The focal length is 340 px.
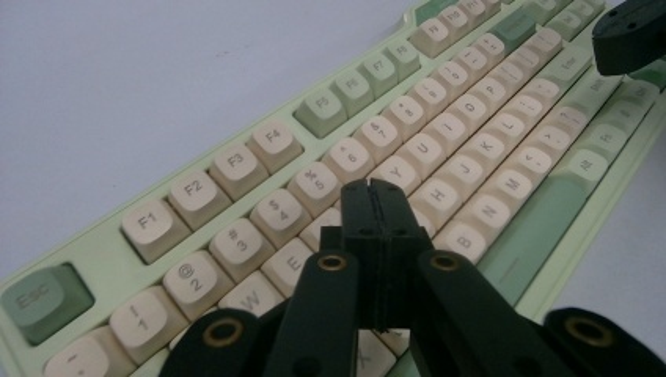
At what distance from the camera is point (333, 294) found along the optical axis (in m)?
0.062

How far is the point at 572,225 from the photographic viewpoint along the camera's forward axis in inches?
5.62

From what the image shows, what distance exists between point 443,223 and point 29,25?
0.304m

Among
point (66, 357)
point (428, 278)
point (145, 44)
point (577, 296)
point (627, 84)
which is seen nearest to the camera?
point (428, 278)

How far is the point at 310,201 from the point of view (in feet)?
0.436

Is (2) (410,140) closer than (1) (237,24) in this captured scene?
Yes

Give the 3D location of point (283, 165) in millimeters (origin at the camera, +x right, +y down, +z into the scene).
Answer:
(-21, -10, 146)

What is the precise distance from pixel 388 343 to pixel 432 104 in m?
0.110

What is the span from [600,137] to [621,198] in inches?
1.57

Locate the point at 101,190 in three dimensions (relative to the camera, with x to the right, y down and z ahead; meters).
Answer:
(-0.117, 0.001, 0.170)

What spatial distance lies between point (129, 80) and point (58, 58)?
54 millimetres

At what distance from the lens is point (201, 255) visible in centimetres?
11.8

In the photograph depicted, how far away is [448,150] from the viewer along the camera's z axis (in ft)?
0.515

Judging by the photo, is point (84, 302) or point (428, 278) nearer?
point (428, 278)

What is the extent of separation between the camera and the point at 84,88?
20.7 centimetres

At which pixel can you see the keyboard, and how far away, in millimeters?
(236,168), 134 millimeters

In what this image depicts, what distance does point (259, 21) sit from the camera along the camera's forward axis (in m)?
0.250

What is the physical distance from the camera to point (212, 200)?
0.421 ft
